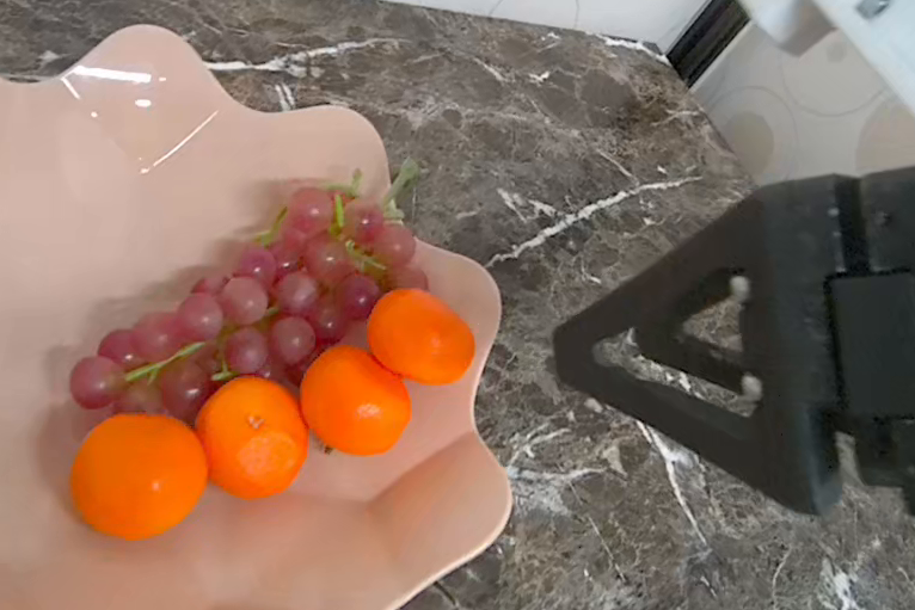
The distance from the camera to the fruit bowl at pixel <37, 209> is 13 inches.
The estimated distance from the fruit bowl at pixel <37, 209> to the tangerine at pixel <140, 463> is 4 inches.
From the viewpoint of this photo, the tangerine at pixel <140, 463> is 10 inches away.
